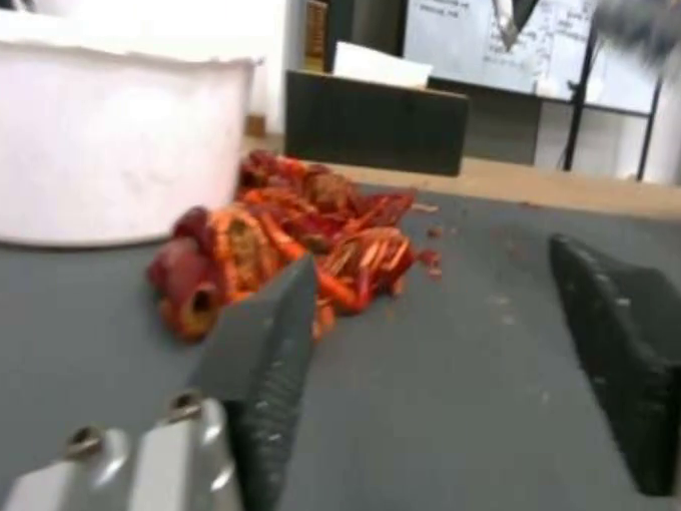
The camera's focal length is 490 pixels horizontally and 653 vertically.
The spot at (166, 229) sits 12.6 in from the camera.
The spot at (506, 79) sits 95.6 in from the camera.
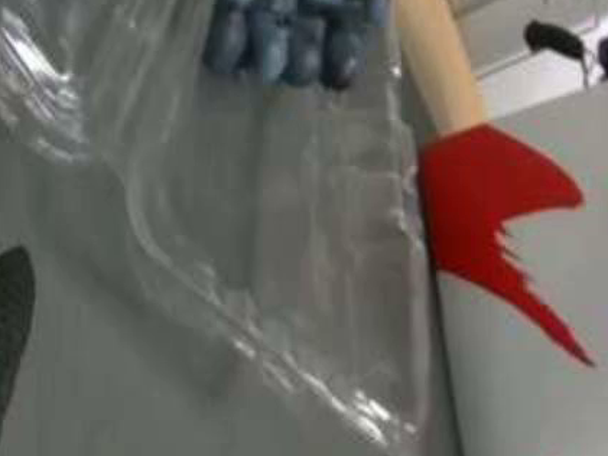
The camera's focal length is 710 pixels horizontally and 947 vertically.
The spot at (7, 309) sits 4.2 in from the camera.
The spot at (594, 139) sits 17.0 in from the camera.
